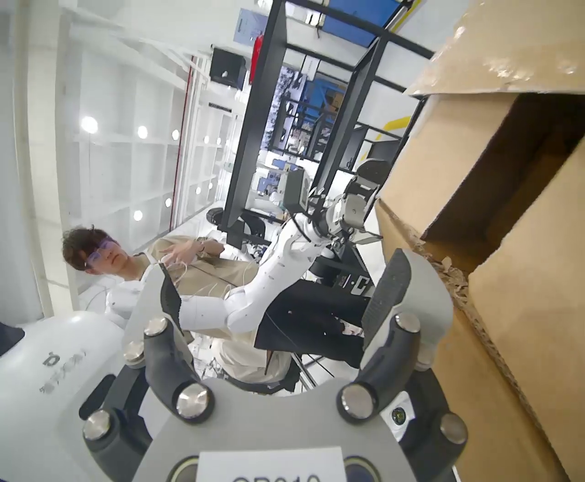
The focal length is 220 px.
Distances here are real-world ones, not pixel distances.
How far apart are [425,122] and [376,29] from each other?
599 millimetres

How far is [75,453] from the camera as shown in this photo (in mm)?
256

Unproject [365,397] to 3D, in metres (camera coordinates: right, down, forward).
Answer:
(0.024, 0.043, 0.062)

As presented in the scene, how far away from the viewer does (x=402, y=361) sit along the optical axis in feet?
0.219

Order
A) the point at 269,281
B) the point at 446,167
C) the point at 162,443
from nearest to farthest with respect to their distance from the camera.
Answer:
1. the point at 162,443
2. the point at 446,167
3. the point at 269,281

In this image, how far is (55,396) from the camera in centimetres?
26.6

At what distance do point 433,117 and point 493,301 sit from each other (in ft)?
0.671

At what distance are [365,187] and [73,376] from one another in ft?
1.656

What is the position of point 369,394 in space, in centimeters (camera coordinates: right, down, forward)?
(2.5, 4.2, 6.2)

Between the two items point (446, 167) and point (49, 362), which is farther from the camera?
point (49, 362)

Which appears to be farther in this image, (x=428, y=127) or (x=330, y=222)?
(x=330, y=222)

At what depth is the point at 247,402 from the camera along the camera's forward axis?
0.065 m

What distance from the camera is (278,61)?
84.0cm

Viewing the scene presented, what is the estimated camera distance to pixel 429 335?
0.078 meters

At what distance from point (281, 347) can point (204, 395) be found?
0.868m

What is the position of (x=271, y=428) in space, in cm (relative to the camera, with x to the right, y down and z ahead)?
(-0.3, 5.1, 6.2)

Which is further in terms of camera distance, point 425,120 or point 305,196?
point 305,196

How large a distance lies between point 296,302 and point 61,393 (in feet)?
2.433

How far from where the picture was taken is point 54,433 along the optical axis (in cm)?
24.8

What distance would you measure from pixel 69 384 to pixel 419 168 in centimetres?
51.0

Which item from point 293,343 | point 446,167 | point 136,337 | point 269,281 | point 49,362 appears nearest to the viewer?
point 136,337

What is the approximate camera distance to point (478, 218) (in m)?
0.209

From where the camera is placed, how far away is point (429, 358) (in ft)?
0.258
